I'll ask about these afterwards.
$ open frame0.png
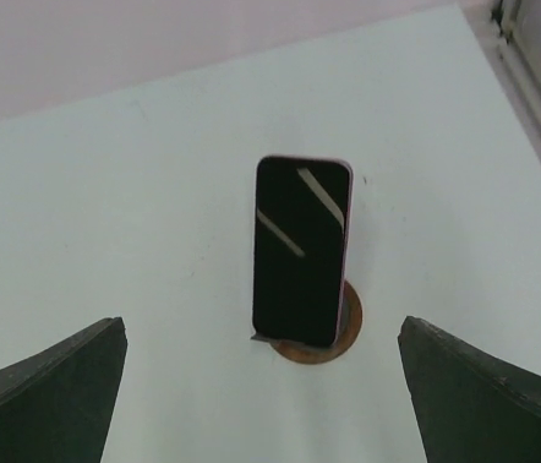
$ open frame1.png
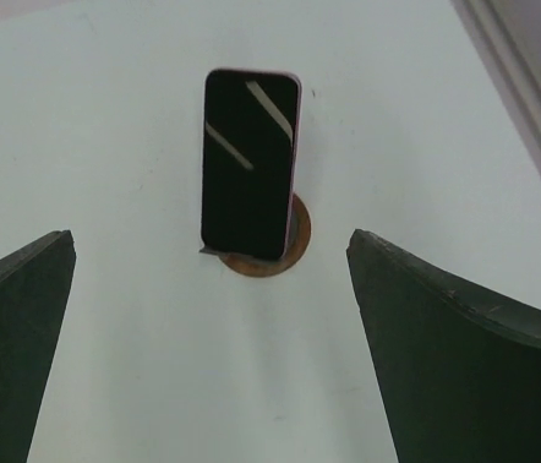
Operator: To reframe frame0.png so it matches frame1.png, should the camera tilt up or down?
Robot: down
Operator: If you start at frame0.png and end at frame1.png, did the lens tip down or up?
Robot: down
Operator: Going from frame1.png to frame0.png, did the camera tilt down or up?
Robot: up
